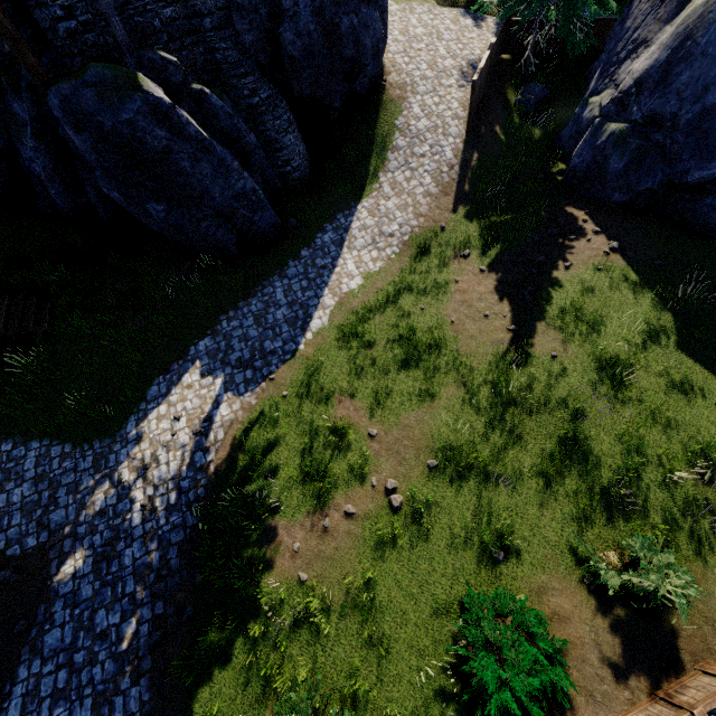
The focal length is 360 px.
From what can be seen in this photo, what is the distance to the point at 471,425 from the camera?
9.45 metres

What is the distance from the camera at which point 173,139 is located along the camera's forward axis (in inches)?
401

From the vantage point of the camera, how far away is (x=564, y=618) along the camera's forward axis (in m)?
7.16

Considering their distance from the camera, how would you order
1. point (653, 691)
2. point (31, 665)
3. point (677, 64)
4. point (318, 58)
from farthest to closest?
1. point (318, 58)
2. point (677, 64)
3. point (31, 665)
4. point (653, 691)

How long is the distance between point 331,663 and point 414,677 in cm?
165

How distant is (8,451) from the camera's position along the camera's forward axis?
34.1 ft

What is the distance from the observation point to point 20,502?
31.7 ft

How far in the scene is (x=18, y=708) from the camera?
7.50 metres

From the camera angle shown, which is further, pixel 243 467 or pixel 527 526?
pixel 243 467

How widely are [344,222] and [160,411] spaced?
953cm

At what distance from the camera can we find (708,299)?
10289mm

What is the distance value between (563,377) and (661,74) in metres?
9.81

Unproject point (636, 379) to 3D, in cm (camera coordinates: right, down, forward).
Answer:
(683, 54, 879)

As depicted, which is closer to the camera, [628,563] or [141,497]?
[628,563]

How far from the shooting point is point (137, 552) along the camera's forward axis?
8828 mm

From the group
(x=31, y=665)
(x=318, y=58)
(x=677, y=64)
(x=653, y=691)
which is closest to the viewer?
(x=653, y=691)

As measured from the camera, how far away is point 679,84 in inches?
409

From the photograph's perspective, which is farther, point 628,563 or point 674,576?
point 628,563

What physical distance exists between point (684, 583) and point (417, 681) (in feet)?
16.8

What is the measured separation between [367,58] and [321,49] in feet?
7.02

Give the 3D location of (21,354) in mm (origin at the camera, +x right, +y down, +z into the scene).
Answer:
(-11467, -134, 12211)

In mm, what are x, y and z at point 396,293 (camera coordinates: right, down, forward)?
(1309, -2182, 12141)

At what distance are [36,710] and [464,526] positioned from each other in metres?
9.81
